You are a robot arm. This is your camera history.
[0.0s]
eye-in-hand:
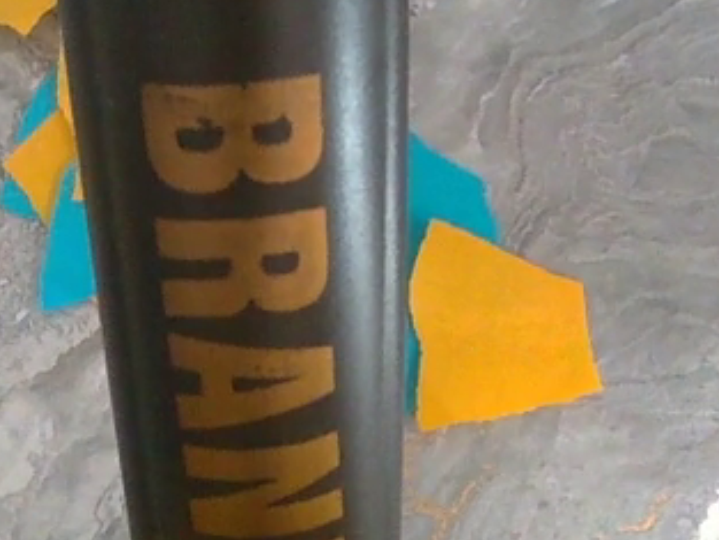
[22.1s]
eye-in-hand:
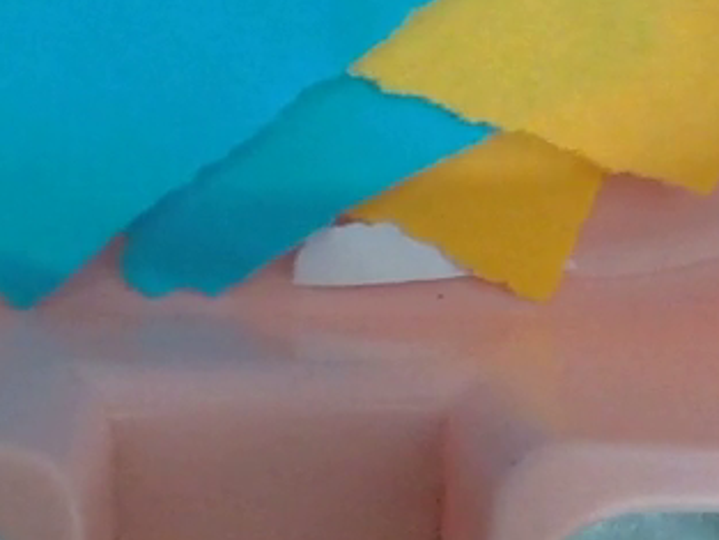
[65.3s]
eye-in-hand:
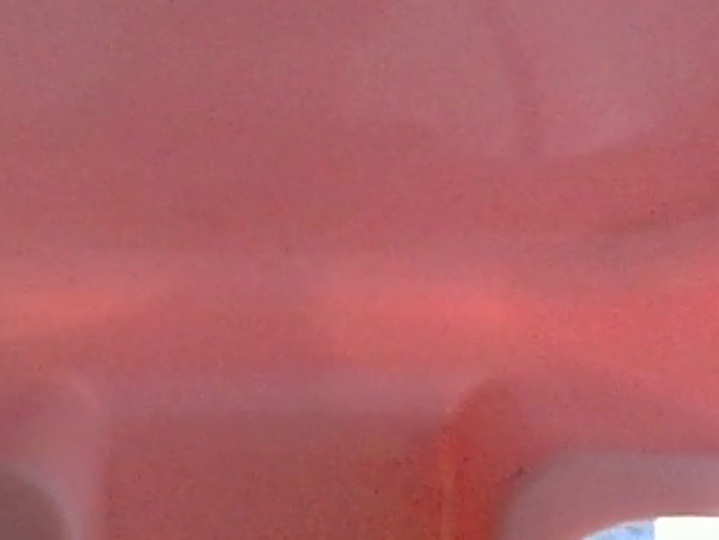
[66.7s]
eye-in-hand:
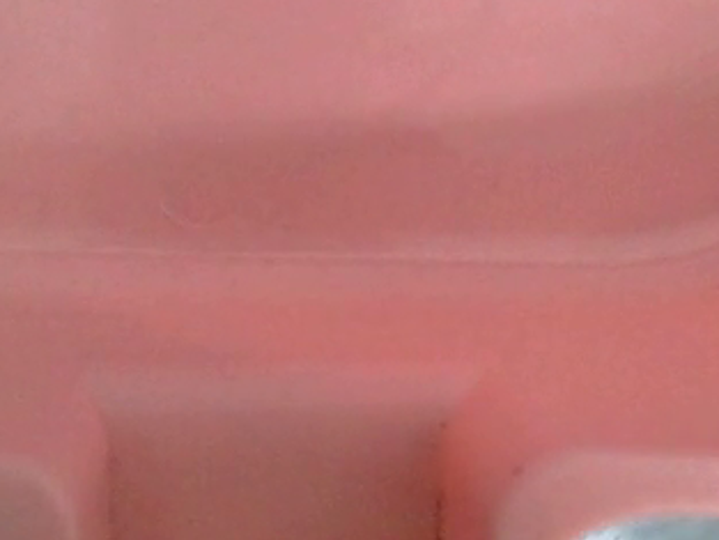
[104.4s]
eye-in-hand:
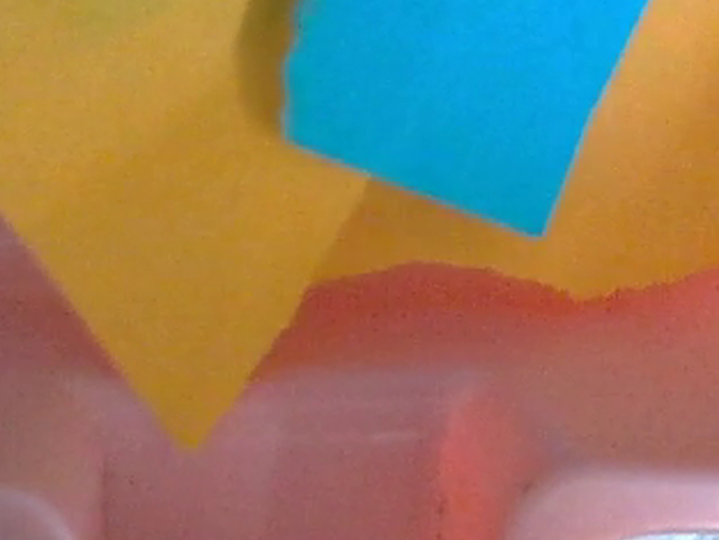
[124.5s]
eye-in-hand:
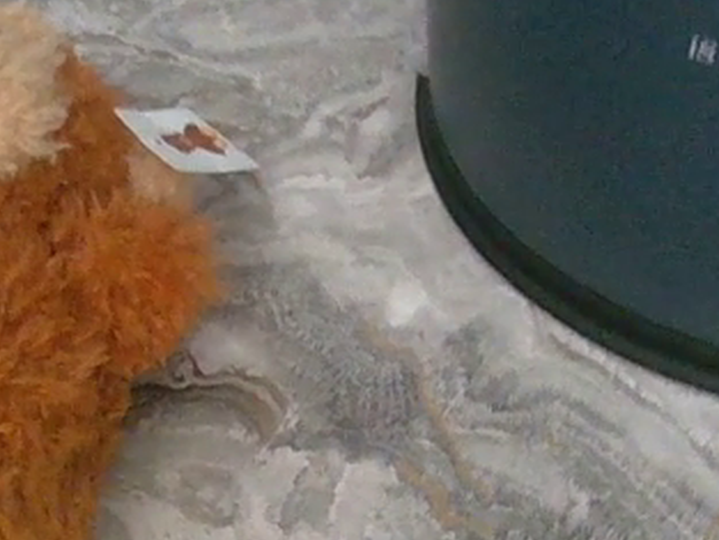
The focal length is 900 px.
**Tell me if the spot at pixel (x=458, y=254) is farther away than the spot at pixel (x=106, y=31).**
nope

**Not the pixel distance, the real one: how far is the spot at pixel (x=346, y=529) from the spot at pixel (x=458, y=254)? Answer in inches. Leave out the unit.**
3.5

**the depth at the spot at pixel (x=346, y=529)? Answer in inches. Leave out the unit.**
8.6

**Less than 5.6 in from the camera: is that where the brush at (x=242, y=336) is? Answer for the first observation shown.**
yep

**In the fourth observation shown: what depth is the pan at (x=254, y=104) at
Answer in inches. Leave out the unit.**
3.1

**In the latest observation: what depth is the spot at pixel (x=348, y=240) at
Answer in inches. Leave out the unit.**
10.7

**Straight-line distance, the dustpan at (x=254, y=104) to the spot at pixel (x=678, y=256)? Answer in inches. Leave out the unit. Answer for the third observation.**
1.5

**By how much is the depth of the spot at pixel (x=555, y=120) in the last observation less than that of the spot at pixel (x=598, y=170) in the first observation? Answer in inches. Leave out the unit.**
1.3

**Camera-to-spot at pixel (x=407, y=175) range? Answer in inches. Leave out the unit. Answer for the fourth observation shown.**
3.2

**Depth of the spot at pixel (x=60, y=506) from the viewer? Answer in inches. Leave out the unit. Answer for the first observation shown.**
7.8

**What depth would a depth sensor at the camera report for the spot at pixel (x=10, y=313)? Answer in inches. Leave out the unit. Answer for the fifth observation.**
2.5

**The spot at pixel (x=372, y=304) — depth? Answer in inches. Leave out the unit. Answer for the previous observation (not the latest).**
2.6

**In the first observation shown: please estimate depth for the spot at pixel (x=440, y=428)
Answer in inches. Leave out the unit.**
8.4

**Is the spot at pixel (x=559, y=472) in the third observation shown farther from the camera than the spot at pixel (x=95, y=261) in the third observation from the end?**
nope

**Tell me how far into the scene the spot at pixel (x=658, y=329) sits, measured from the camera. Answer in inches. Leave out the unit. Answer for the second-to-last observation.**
2.6

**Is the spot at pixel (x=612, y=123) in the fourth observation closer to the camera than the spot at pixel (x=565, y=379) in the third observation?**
nope

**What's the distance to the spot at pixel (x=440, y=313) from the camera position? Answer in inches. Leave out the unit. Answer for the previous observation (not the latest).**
2.6

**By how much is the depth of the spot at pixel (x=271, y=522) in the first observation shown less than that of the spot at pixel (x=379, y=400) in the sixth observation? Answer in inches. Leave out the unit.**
6.9

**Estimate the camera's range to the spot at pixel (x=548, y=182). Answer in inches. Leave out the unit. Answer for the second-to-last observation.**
2.5

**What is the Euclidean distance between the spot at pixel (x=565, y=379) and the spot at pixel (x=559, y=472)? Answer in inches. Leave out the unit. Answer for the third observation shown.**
0.4

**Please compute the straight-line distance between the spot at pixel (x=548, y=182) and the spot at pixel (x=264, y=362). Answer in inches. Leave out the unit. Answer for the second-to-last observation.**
0.9

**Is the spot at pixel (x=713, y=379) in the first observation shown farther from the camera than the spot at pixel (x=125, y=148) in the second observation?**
yep

